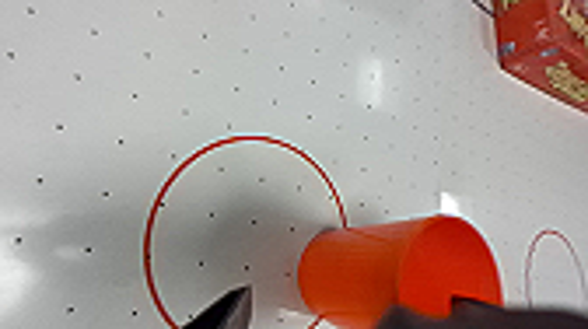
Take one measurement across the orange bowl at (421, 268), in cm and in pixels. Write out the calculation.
Physical size ≈ 9.9 cm
Edges: (299, 286), (493, 258)
Apparent size = sqrt((493 - 299)^2 + (286 - 258)^2) = 196 px
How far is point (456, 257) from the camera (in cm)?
16.4
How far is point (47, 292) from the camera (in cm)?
13.2
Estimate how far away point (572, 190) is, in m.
0.389
